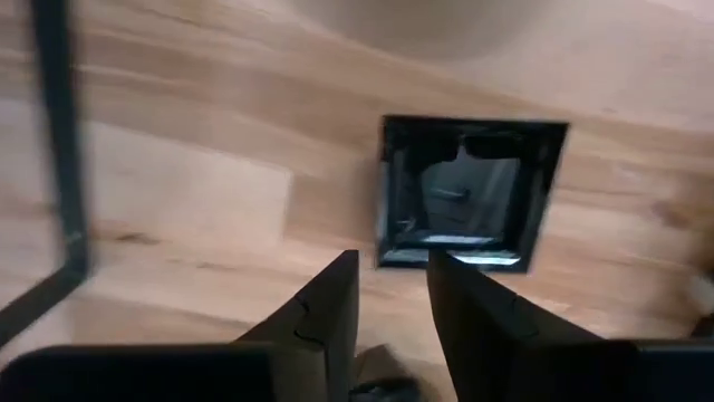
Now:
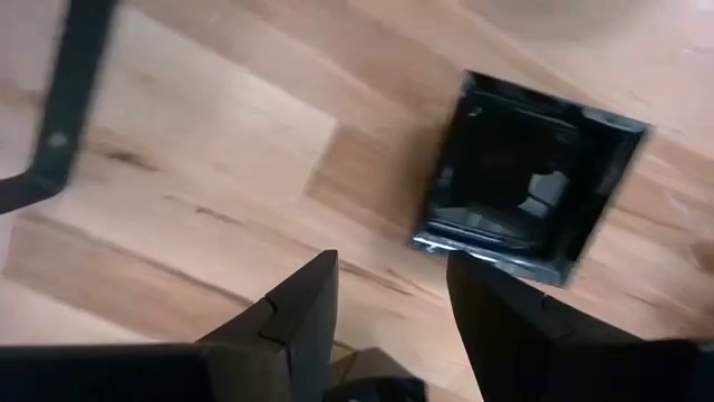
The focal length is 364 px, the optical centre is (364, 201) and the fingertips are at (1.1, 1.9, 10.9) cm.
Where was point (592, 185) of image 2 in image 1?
[535, 178]
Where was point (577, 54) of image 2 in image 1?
[492, 63]
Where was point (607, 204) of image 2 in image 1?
[552, 190]
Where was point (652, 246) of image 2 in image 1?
[612, 214]
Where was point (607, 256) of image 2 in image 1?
[572, 231]
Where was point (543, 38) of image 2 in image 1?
[456, 57]
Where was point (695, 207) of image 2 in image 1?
[645, 172]
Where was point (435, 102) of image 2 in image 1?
[370, 137]
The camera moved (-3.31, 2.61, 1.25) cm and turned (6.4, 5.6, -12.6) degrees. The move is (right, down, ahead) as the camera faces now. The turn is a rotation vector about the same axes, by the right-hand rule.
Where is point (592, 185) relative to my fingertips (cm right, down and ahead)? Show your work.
Match in image 1: (535, 178)
Lens distortion: small
With the camera's turn undone = (535, 178) rotated by (-6.4, -5.6, 12.6) degrees = (491, 251)
Parallax in x = 491 - 592 = -101 px
Pixels from centre = 491 - 364 = 127 px
Depth = (focal length × move right - pixels from centre × move ahead) / parallax = (364 × (-3.31) - 127 × 1.25) / (-101) = (-1204.84 - 158.75) / (-101) = -1363.59 / (-101) = 13.5 cm
Right of the camera = (x - centre x) × depth / focal length = (592 - 364) × 13.5 / 364 = 8.5 cm
Down from the camera = (y - centre y) × depth / focal length = (185 - 201) × 13.5 / 364 = -0.6 cm
Offset = (right, down, depth) - fingertips = (8.5, -0.6, 13.5) - (1.1, 1.9, 10.9) = (7.4, -2.5, 2.6) cm
Is that point where the fingertips would close? no
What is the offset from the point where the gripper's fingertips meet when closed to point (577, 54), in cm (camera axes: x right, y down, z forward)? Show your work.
Match in image 1: (492, 63)
Lens distortion: small
With the camera's turn undone = (492, 63) rotated by (-6.4, -5.6, 12.6) degrees = (471, 136)
Parallax in x = 471 - 577 = -106 px
Pixels from centre = 471 - 364 = 107 px
Depth = (focal length × move right - pixels from centre × move ahead) / parallax = (364 × (-3.31) - 107 × 1.25) / (-106) = (-1204.84 - 133.75) / (-106) = -1338.59 / (-106) = 12.6 cm
Right of the camera = (x - centre x) × depth / focal length = (577 - 364) × 12.6 / 364 = 7.4 cm
Down from the camera = (y - centre y) × depth / focal length = (54 - 201) × 12.6 / 364 = -5.1 cm
Offset = (right, down, depth) - fingertips = (7.4, -5.1, 12.6) - (1.1, 1.9, 10.9) = (6.3, -7.0, 1.7) cm
Is that point where the fingertips would close? no
